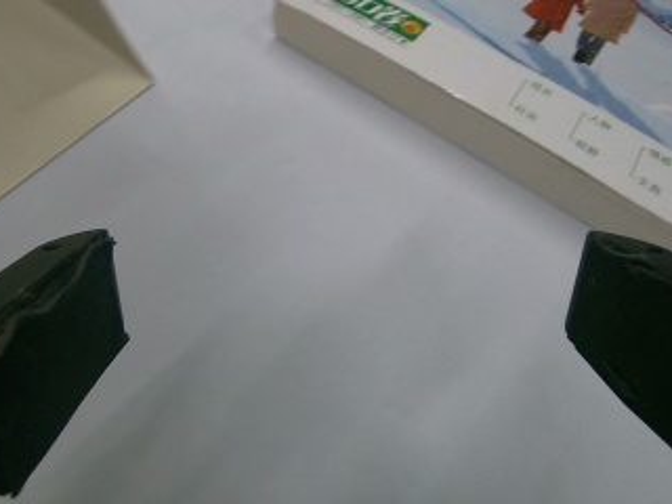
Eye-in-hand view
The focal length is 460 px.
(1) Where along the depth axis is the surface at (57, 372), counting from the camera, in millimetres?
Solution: 66 millimetres
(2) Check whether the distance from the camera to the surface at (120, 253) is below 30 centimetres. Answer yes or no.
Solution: yes
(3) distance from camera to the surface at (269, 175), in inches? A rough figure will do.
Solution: 6 inches
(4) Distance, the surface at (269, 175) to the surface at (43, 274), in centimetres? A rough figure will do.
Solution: 10 centimetres
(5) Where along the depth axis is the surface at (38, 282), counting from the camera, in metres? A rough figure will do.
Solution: 0.06 metres
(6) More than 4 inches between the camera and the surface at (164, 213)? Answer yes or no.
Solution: yes
